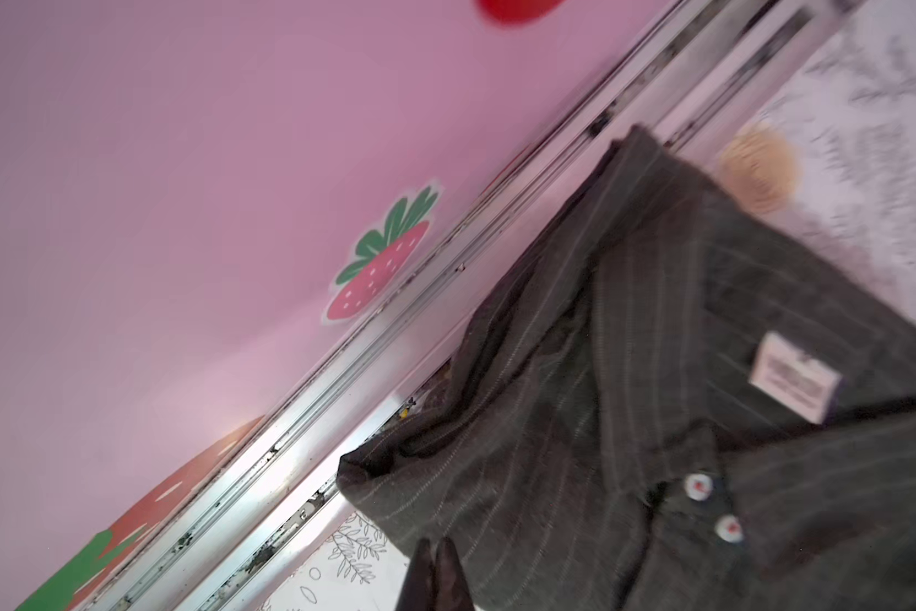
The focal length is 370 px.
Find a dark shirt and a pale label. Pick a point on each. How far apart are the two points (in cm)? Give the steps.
Dark shirt: at (667, 427), depth ≈ 14.8 cm
Pale label: at (793, 378), depth ≈ 14.9 cm
Offset in the image plane ≈ 5.5 cm
Depth offset = 14.9 - 14.8 = 0.1 cm
Distance = sqrt(offset in the image plane^2 + depth offset^2) = sqrt(5.5^2 + 0.1^2) = 5.5 cm
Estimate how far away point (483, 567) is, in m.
0.146
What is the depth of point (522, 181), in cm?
19.2
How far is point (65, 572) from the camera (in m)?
0.167
